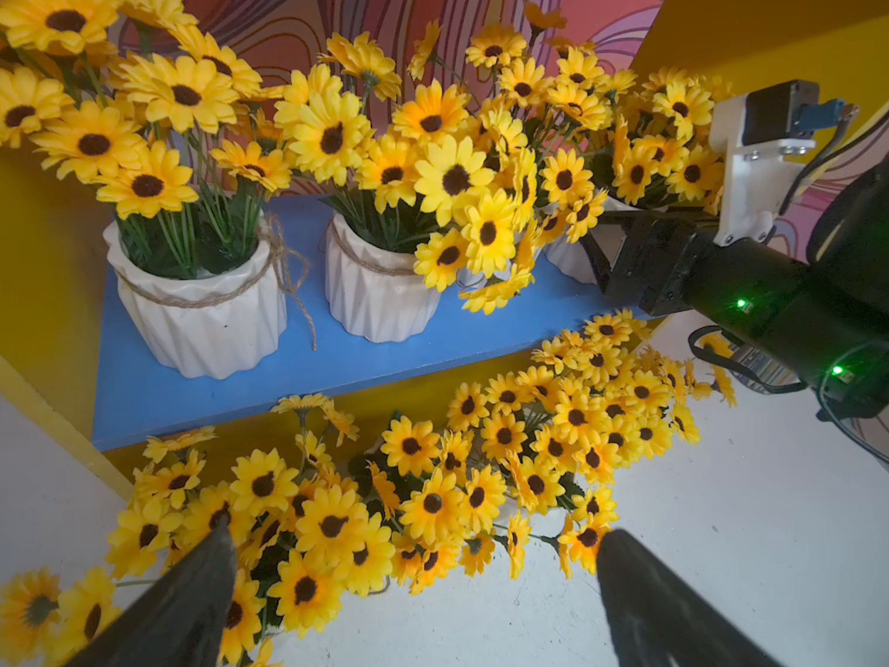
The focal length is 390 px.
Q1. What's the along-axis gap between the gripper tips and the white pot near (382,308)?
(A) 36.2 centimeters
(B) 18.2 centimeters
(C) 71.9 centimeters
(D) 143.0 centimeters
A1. (B)

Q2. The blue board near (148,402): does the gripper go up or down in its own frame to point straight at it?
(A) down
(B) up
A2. (A)

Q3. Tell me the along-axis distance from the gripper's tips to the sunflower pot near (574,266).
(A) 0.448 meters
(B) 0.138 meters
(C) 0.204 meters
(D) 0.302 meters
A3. (D)

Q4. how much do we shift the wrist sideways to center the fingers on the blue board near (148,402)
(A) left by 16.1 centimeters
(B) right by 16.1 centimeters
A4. (A)

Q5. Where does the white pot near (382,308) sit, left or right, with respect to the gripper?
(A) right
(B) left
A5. (B)

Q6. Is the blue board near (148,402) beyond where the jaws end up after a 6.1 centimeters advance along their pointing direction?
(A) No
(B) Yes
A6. (B)

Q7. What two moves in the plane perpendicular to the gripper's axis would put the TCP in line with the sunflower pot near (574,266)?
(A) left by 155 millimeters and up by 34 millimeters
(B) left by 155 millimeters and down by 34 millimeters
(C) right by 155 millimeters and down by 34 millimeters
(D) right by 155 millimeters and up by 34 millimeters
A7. (C)

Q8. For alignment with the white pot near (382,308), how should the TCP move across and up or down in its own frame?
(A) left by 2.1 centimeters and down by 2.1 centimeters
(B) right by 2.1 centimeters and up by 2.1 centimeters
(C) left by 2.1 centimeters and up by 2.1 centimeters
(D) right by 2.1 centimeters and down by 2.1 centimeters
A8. (A)

